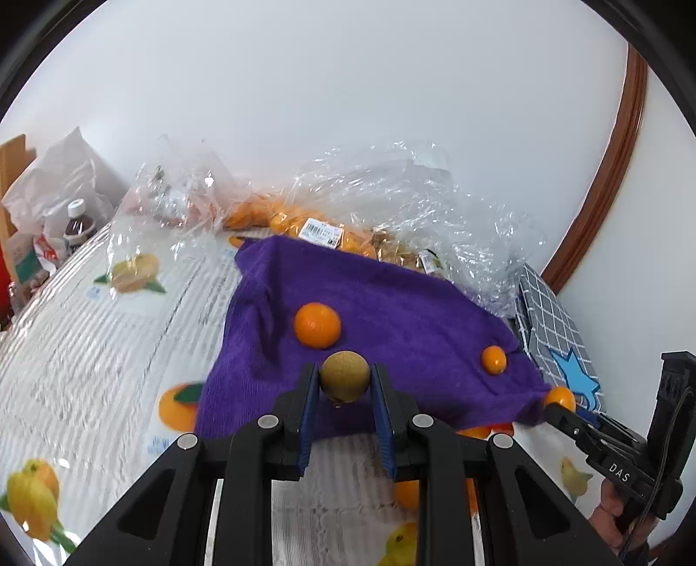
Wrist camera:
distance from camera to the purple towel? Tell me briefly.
31.6 centimetres.
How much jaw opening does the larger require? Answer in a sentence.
I'd estimate 4.1 centimetres.
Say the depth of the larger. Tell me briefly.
Approximately 21.7 centimetres.
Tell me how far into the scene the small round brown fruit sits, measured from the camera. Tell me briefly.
Looks like 11.3 centimetres.
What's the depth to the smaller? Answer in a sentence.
I'd estimate 27.5 centimetres.
